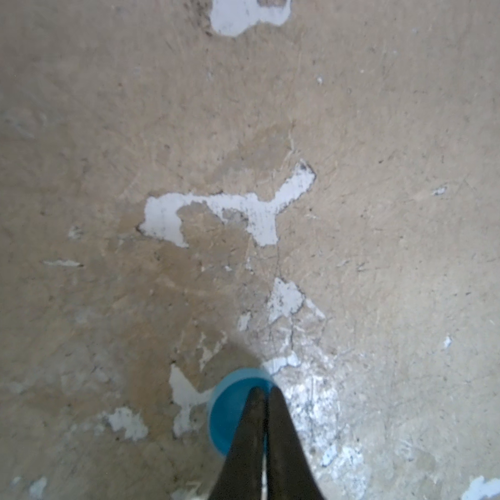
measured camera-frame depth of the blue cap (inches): 4
